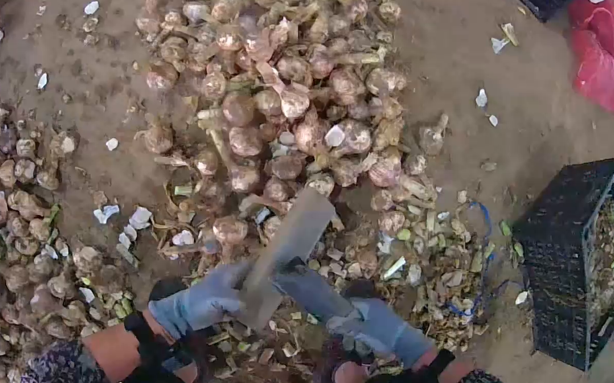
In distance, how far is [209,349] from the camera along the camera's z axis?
548 mm

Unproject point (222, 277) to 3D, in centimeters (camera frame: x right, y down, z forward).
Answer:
(-9.8, 10.6, 36.5)

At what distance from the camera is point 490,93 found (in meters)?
0.66

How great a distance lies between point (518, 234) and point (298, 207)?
60.3 centimetres

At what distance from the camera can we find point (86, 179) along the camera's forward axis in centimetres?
51.9

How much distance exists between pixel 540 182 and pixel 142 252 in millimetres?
953

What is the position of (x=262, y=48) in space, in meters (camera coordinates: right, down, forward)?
(-0.063, -0.215, 0.440)

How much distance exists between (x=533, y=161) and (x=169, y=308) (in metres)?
0.86

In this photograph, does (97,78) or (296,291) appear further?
(97,78)

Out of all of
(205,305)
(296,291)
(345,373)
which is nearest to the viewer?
(205,305)

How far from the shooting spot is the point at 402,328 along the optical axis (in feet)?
1.30

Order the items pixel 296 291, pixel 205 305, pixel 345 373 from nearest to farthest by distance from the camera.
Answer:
1. pixel 205 305
2. pixel 296 291
3. pixel 345 373

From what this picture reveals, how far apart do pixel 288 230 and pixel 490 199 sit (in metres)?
0.52

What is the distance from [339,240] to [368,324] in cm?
20.6

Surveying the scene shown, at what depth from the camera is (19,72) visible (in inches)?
19.27

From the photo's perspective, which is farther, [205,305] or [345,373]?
[345,373]

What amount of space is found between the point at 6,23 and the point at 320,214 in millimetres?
954

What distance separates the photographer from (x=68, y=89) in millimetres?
510

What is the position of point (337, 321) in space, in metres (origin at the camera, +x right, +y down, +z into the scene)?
(0.047, 0.180, 0.414)

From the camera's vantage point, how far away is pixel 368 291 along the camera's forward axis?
1.890 feet

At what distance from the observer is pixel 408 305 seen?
0.61 meters

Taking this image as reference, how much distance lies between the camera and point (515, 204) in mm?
656
